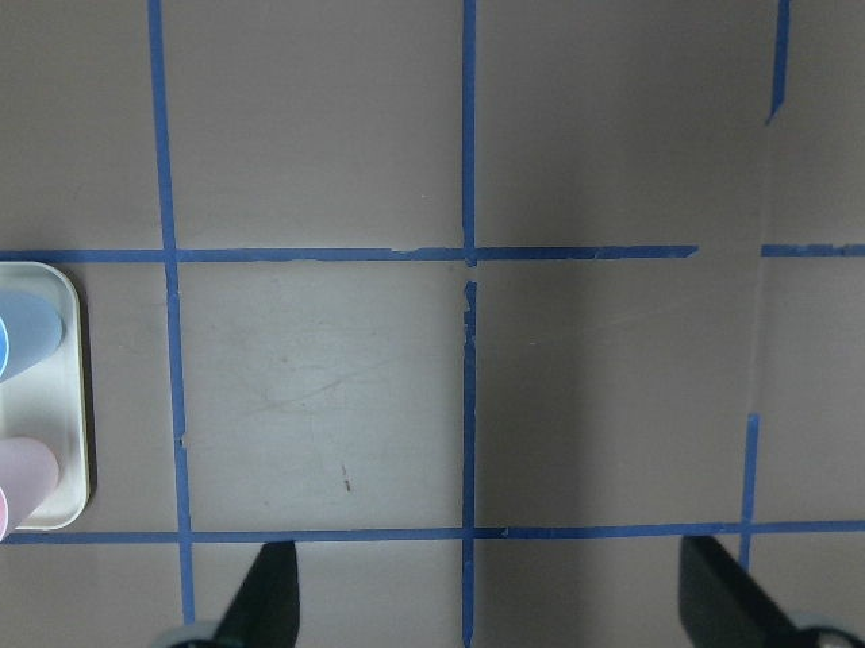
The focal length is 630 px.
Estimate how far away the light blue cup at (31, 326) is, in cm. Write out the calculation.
Real size ≈ 5.5 cm
Edge pixels: (31, 294), (31, 366)
Size in pixels = 366 − 294 = 72 px
Distance = focal length × real size / size in pixels = 630 × 5.5 / 72 = 48.1 cm
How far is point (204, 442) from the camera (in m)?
0.523
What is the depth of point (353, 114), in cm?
48.8
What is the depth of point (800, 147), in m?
0.501
